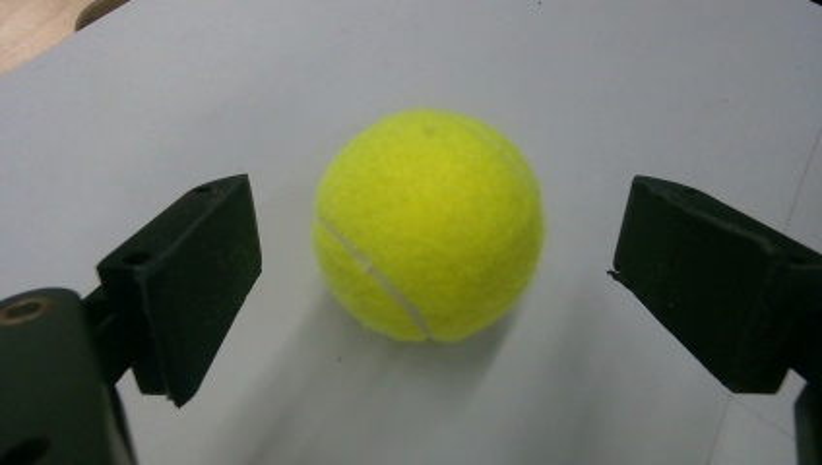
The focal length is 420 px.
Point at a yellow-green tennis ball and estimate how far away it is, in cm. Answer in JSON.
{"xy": [429, 233], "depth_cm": 9.5}
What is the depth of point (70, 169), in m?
0.16
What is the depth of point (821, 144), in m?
0.20
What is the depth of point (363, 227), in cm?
9.7
